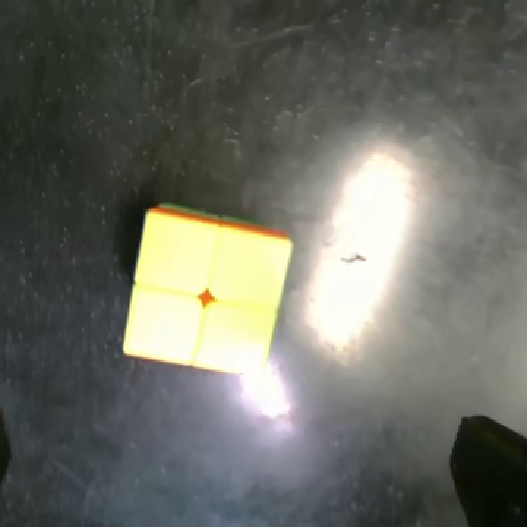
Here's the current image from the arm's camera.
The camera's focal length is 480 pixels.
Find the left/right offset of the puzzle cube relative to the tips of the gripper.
1.0 cm left

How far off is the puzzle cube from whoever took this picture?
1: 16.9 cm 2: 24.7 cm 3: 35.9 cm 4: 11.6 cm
1

